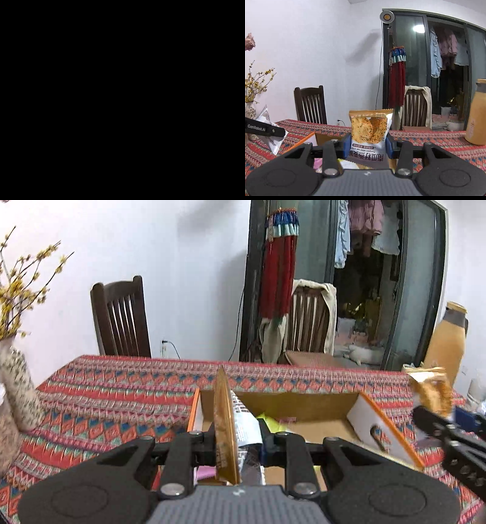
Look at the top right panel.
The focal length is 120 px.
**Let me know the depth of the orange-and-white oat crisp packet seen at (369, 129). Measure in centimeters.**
11.9cm

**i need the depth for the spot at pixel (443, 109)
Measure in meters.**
3.109m

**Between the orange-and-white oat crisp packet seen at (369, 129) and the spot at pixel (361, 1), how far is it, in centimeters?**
243.8cm

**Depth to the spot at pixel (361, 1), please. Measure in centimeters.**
176.1cm

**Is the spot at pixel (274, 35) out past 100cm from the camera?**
no

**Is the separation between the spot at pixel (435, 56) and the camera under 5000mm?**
yes

